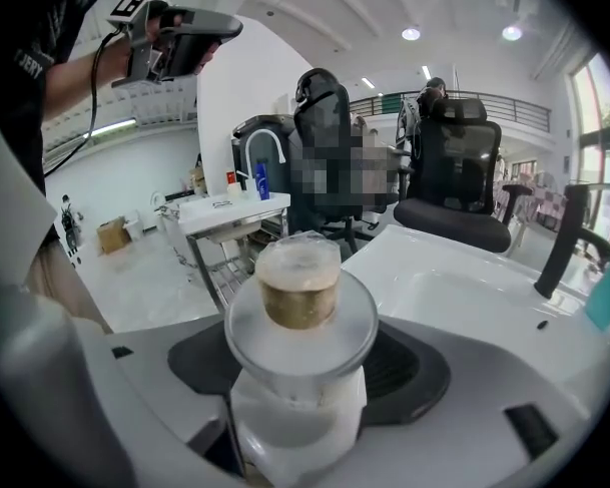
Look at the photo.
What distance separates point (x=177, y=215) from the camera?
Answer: about 1123 millimetres
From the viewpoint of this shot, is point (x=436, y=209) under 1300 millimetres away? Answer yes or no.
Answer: yes
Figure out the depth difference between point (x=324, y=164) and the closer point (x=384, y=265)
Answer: about 571 millimetres
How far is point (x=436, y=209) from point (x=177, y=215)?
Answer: about 1871 millimetres
